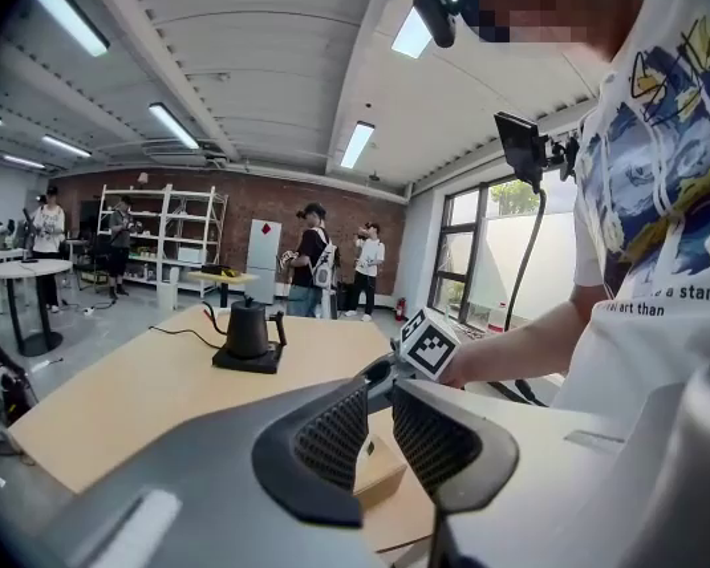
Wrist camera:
Of the two, the surface at 520,195 and the surface at 394,329, which one is farther back?
A. the surface at 394,329 B. the surface at 520,195
Answer:
A. the surface at 394,329
The surface at 348,451 is how far from the camera?
A. 0.08m B. 0.05m C. 0.03m
Answer:
A. 0.08m
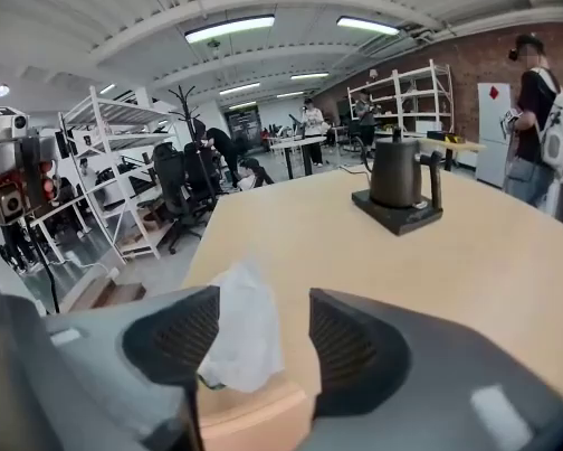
Of the two, the surface at 220,122 and the surface at 289,321, which one is farther back?
A. the surface at 289,321 B. the surface at 220,122
Answer:
B. the surface at 220,122
The surface at 179,195 is how far from the camera?
A. 1.58m B. 2.91m
Answer:
A. 1.58m
